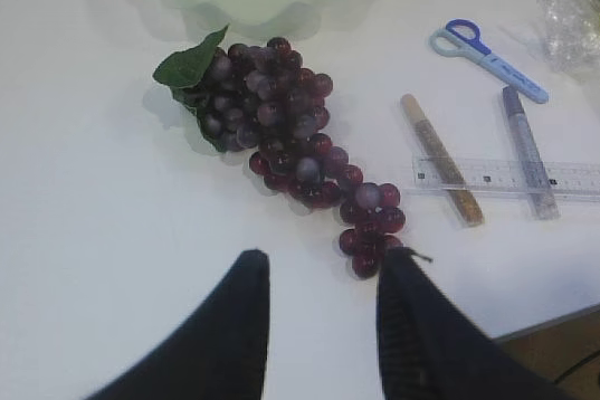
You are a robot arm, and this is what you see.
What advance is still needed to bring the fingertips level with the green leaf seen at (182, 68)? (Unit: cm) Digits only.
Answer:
31
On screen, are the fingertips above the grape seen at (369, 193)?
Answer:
no
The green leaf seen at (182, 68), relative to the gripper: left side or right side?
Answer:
left
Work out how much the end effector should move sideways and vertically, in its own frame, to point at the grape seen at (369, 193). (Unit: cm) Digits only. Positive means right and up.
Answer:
(+3, -9)
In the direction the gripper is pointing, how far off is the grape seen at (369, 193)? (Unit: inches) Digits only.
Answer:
9
